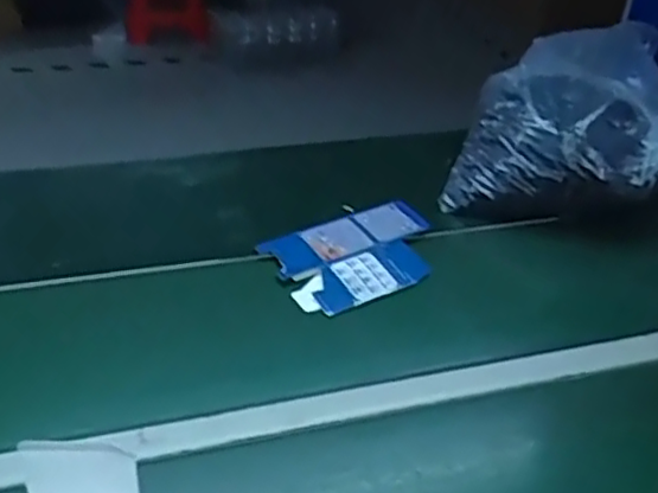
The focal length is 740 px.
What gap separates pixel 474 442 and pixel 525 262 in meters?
0.33

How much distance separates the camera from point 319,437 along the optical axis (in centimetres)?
76.1

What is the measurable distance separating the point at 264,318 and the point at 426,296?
0.678 ft

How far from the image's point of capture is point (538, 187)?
1.03 m

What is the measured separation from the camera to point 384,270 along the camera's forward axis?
949mm

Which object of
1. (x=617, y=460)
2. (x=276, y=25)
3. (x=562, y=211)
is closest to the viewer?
(x=617, y=460)

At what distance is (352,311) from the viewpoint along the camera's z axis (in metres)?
0.89

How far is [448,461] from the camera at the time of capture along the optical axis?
31.32 inches

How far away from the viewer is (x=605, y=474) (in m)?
0.84

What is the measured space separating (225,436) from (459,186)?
0.52 metres

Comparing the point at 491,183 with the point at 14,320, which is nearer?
the point at 14,320

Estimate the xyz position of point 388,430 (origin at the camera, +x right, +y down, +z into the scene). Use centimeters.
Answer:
(6.3, 19.6, 78.3)

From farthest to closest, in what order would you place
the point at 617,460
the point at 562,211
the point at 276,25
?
the point at 276,25 → the point at 562,211 → the point at 617,460

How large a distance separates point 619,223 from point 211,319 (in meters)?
0.59

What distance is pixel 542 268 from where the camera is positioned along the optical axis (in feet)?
3.44

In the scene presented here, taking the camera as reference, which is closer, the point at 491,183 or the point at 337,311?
the point at 337,311

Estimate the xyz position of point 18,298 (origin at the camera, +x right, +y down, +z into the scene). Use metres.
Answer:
(-0.367, 0.061, 0.884)

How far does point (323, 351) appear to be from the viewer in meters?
0.84

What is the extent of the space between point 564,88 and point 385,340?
584mm

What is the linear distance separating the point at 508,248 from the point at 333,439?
16.75 inches

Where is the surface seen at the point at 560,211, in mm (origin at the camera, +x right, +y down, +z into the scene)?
(327, -49, 1042)

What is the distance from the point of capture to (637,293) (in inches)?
42.44

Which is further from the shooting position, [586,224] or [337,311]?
[586,224]
